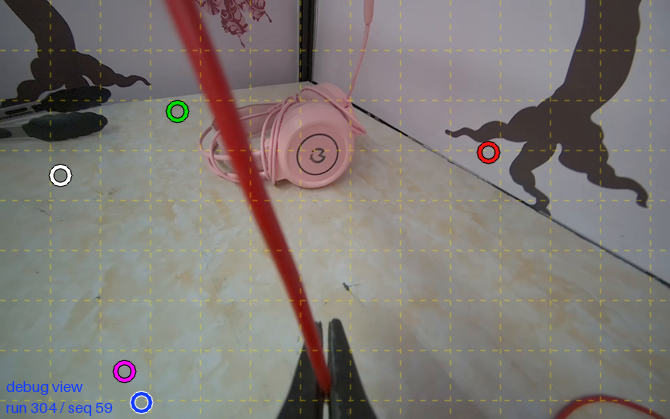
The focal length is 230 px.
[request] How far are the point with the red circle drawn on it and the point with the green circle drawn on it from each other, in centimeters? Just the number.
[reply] 57.3
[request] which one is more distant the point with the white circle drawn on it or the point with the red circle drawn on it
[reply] point with the red circle drawn on it
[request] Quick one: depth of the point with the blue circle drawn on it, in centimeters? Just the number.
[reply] 14.8
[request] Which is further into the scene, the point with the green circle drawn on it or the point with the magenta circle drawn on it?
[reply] point with the green circle drawn on it
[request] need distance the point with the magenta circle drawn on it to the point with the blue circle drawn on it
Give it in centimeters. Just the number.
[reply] 2.5
